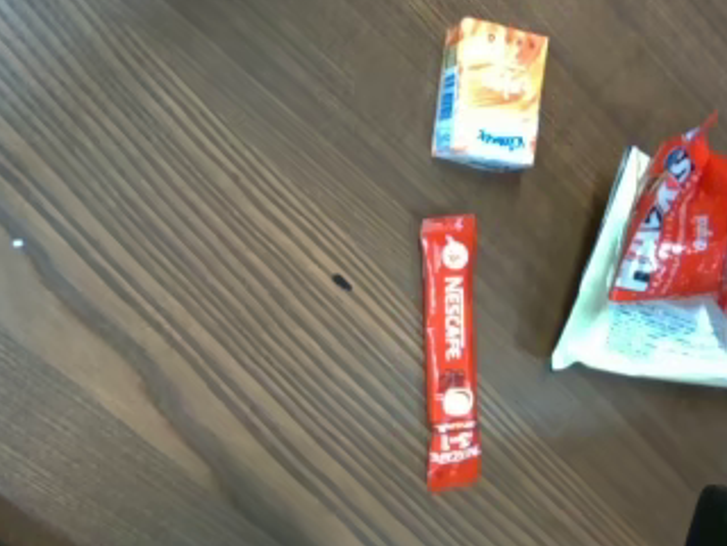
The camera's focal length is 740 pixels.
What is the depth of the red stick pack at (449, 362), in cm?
43.0
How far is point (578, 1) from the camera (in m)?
0.443
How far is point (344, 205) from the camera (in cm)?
40.5
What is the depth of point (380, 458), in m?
0.418
